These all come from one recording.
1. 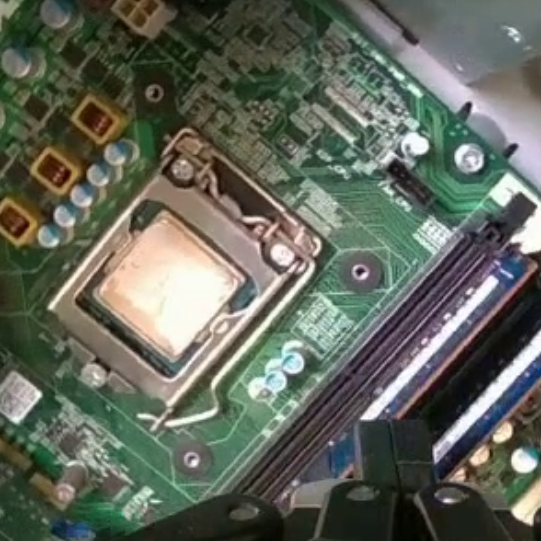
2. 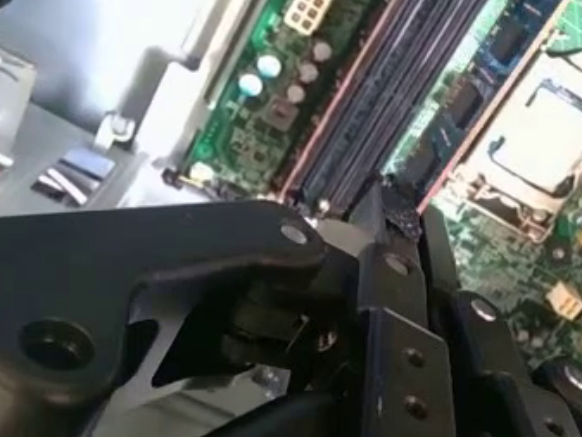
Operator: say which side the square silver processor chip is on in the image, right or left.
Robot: right
